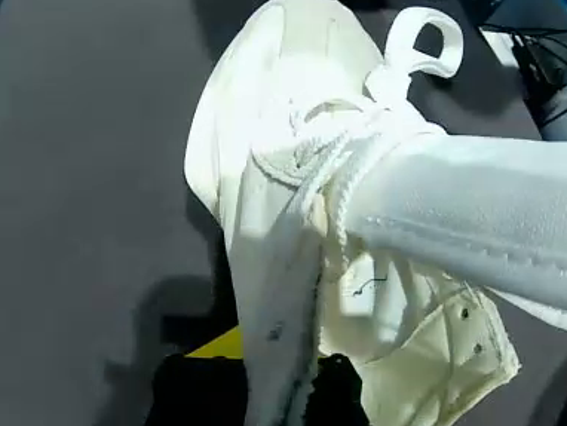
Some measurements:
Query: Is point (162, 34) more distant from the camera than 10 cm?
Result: Yes.
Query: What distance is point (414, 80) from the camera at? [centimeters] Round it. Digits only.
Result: 25
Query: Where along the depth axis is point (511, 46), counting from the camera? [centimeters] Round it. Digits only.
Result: 62
